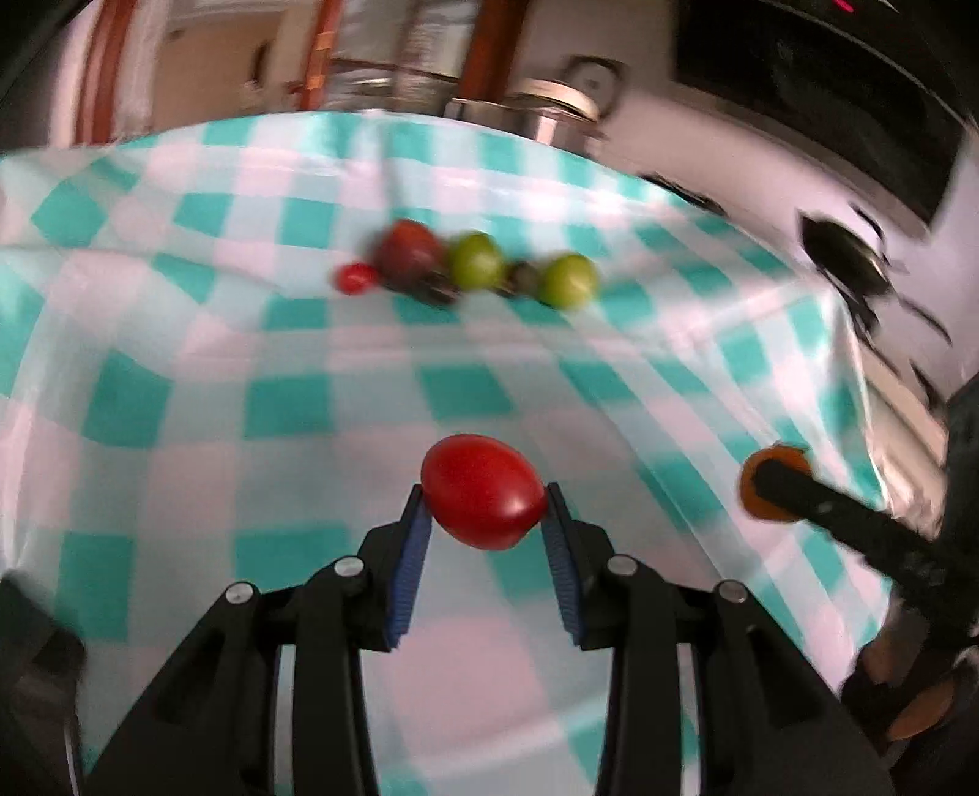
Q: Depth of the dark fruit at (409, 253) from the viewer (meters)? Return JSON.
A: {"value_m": 0.307}
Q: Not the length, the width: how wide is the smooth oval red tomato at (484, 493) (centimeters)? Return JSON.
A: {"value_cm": 4.0}
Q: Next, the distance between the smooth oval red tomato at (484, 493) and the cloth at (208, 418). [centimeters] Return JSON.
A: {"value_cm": 18.6}
